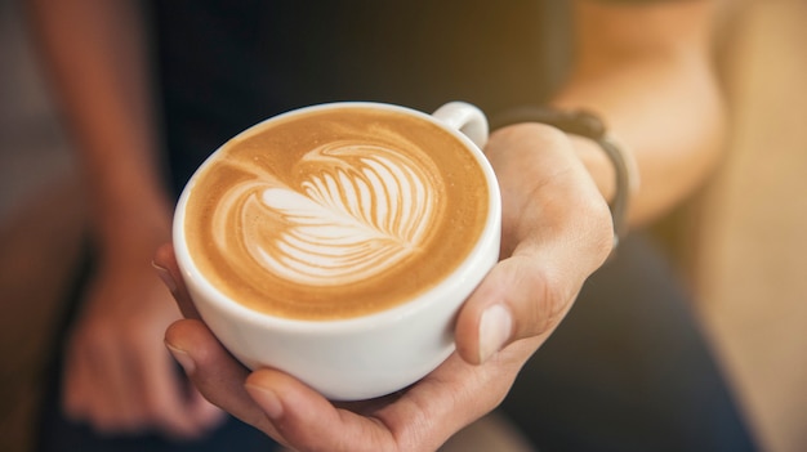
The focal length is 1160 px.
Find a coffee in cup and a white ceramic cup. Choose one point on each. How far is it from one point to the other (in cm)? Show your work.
Coffee in cup: at (342, 242), depth ≈ 35.2 cm
White ceramic cup: at (365, 336), depth ≈ 32.5 cm
Offset in the image plane ≈ 2.7 cm
Depth offset = 35.2 − 32.5 = 2.7 cm
Straight-line distance = √(offset in the image plane² + depth offset²) = √(2.7² + 2.7²) = 3.8 cm
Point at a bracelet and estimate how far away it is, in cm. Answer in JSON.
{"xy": [593, 134], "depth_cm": 45.2}
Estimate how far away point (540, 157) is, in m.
0.397
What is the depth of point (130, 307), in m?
0.541
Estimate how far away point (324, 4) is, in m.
0.545
